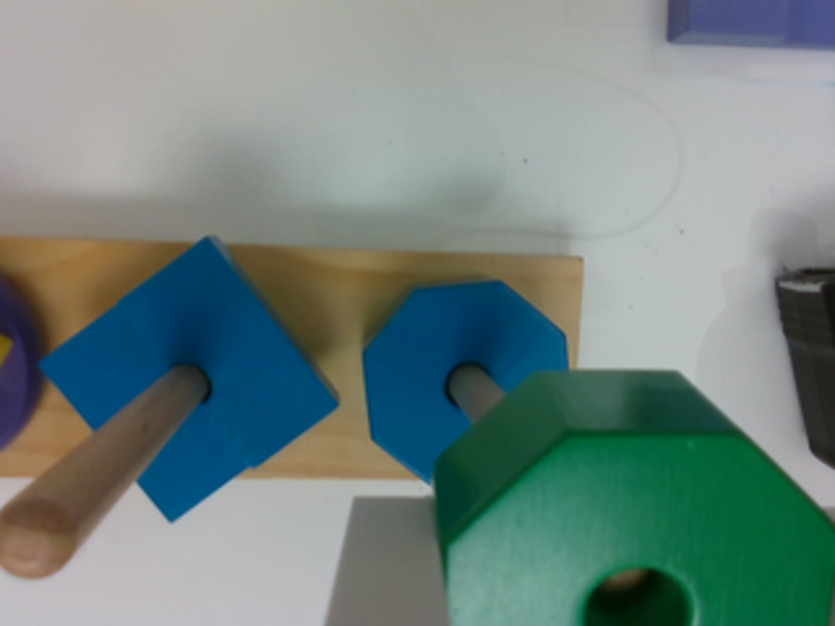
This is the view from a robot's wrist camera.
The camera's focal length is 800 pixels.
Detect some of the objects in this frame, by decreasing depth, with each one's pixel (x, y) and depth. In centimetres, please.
- wooden peg board: [332, 298]; 29.5 cm
- purple round block: [19, 371]; 27.2 cm
- blue octagonal block: [410, 361]; 26.7 cm
- blue square block: [202, 311]; 25.4 cm

